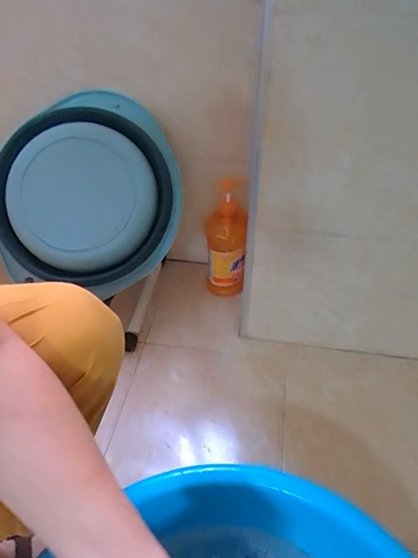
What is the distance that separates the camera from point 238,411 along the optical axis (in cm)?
72.4

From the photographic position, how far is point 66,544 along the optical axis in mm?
269

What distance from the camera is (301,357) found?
2.570 feet

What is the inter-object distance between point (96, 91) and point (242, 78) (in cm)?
30.9

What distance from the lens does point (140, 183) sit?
0.70m

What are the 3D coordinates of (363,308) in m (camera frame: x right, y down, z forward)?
(0.293, 0.057, 0.729)

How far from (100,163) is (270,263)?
361 mm

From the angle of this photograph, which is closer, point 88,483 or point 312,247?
point 88,483

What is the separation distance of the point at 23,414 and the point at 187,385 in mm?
512

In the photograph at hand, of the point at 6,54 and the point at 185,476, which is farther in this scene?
the point at 6,54

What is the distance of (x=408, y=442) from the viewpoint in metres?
0.65

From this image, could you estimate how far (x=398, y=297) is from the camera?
0.69m

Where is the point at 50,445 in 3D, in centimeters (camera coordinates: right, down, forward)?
(-11.2, 11.7, 27.2)

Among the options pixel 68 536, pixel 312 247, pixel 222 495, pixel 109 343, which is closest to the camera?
pixel 68 536

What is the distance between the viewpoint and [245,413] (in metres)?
0.72

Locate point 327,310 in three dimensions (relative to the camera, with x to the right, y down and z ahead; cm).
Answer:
(23.3, 6.1, 75.6)

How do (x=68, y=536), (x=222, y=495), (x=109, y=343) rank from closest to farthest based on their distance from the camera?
1. (x=68, y=536)
2. (x=109, y=343)
3. (x=222, y=495)

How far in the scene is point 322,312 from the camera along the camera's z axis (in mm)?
764

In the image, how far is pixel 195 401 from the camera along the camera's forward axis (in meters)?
0.73

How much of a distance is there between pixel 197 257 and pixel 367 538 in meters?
0.69

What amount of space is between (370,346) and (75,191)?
65.1cm

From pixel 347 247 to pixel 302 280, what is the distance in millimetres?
113
